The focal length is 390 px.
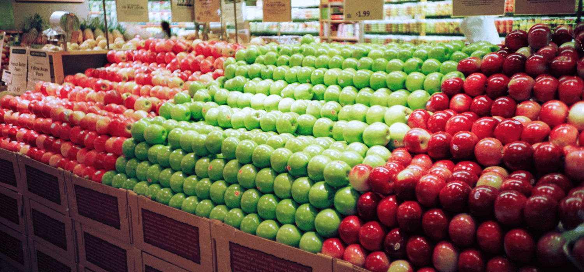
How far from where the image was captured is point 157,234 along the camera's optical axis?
228 cm

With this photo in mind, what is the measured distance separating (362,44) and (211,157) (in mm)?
1256

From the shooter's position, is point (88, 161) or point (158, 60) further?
point (158, 60)

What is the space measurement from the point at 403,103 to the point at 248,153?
2.76 feet

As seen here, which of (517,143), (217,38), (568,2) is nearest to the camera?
(517,143)

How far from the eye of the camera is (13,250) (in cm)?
339

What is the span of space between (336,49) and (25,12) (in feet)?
23.1

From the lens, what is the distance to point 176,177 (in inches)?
89.4

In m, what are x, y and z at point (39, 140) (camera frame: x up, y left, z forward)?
(-0.04, 1.99, 3.12)

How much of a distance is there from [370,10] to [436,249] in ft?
6.11

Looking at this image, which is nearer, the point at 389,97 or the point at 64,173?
the point at 389,97

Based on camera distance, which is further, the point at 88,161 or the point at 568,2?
the point at 88,161

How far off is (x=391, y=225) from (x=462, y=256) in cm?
29

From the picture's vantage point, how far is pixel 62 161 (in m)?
2.91

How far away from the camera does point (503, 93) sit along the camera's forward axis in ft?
5.65

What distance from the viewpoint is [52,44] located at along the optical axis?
519 cm

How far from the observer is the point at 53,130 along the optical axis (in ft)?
10.1

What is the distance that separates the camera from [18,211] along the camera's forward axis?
10.7 feet

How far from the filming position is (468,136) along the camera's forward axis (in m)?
1.56

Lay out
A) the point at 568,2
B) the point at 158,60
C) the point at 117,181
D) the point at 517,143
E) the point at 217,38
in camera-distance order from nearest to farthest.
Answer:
the point at 517,143
the point at 568,2
the point at 117,181
the point at 158,60
the point at 217,38

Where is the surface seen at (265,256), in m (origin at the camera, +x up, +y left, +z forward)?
(-0.56, 0.12, 1.83)

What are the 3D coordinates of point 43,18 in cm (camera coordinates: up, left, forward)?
(212, 449, 712)

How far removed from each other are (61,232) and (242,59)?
1.84 meters
